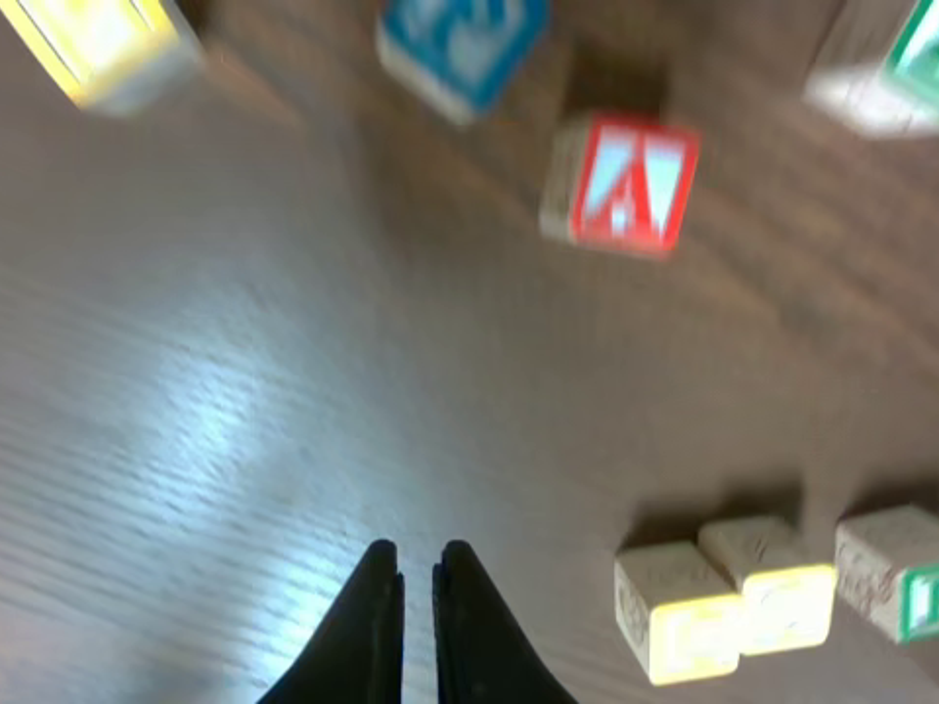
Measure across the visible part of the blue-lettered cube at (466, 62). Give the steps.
Real span ≈ 3.5 cm
Edge pixels: (384, 62), (519, 62)
Span in the image = 519 − 384 = 135 px
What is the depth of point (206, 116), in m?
0.176
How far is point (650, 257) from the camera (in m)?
0.197
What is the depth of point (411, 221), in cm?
18.8
